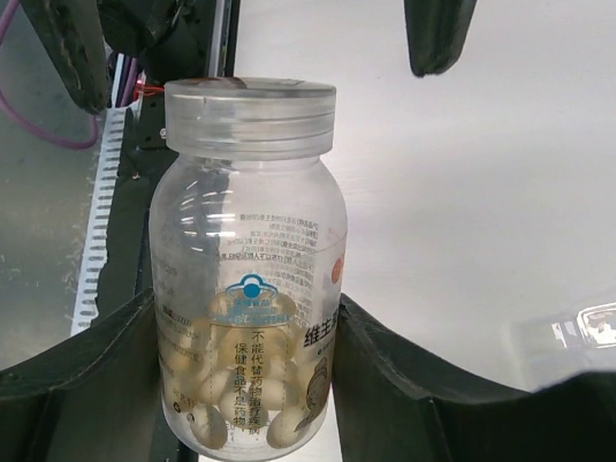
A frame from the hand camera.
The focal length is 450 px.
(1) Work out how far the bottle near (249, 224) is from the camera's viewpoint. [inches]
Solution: Depth: 3.7 inches.
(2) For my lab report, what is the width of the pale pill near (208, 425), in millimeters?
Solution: My estimate is 12 millimeters.
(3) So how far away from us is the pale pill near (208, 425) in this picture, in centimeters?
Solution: About 11.5 centimeters.
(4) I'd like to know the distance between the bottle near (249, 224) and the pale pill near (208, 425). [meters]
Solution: Approximately 0.055 meters.
